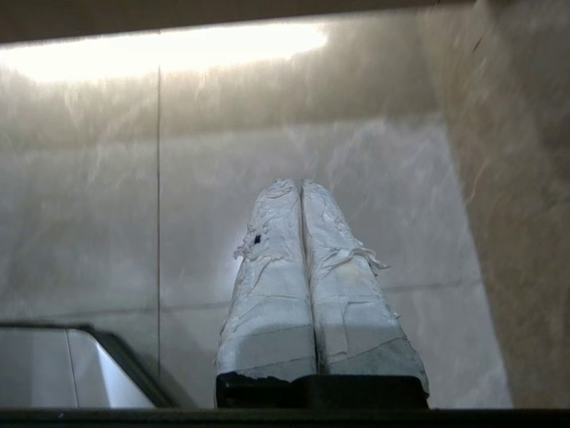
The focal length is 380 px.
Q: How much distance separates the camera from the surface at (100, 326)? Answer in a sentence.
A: The camera sees the surface at (100, 326) at a depth of 630 millimetres.
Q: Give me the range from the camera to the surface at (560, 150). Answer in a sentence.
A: The surface at (560, 150) is at a depth of 483 millimetres.
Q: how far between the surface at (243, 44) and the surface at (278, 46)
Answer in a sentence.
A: The distance from the surface at (243, 44) to the surface at (278, 46) is 75 millimetres.
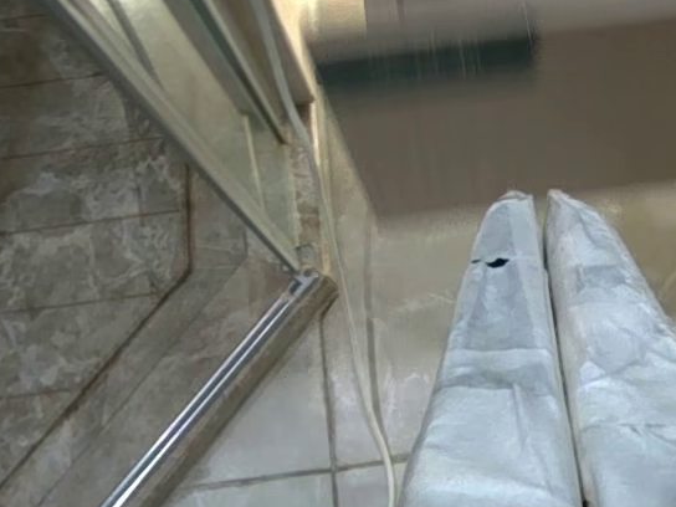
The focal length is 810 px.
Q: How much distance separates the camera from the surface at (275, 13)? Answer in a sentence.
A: The camera sees the surface at (275, 13) at a depth of 613 millimetres.
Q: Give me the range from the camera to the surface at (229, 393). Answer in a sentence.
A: The surface at (229, 393) is at a depth of 694 millimetres.
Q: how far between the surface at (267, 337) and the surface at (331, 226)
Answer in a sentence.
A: The distance from the surface at (267, 337) to the surface at (331, 226) is 123 millimetres.
